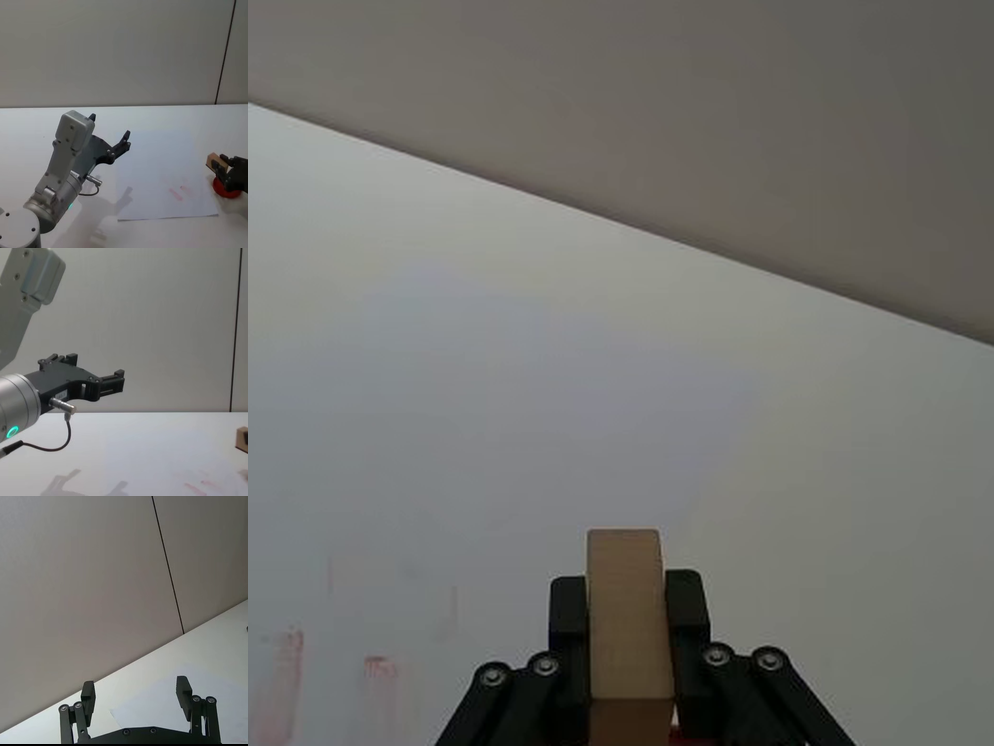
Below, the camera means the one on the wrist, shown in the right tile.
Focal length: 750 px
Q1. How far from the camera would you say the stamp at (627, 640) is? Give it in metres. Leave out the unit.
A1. 0.157

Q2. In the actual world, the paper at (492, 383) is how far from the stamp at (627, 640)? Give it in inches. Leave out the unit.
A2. 8.3

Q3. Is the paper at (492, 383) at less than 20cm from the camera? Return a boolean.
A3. false

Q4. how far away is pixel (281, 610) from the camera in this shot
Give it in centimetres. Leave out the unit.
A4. 24.1

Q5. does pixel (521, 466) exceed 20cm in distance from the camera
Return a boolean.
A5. true

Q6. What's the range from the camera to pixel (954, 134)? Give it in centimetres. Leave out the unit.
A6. 38.8

